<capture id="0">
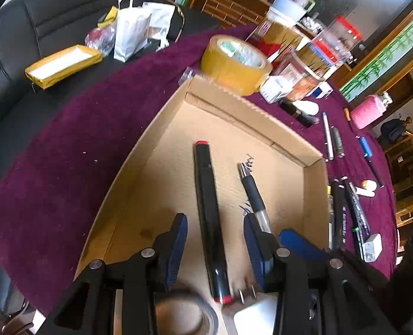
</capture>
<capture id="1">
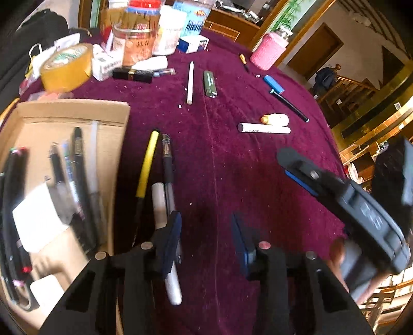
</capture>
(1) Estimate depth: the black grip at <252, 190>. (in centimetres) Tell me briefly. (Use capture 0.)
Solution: Roughly 18 centimetres.
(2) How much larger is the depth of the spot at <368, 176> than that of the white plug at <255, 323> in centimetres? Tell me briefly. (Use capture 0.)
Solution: It's 26 centimetres deeper.
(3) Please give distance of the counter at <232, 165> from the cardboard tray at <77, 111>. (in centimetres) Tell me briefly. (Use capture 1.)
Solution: I'd say 22 centimetres.
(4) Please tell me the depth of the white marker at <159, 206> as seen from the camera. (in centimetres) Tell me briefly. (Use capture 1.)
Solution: Close to 15 centimetres.
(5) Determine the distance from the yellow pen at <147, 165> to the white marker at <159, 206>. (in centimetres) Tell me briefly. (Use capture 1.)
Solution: That's roughly 5 centimetres.
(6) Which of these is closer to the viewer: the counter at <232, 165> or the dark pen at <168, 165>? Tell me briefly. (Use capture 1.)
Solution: The nearer one is the dark pen.
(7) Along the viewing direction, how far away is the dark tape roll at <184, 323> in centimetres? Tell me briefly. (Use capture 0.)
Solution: 11 centimetres or so.
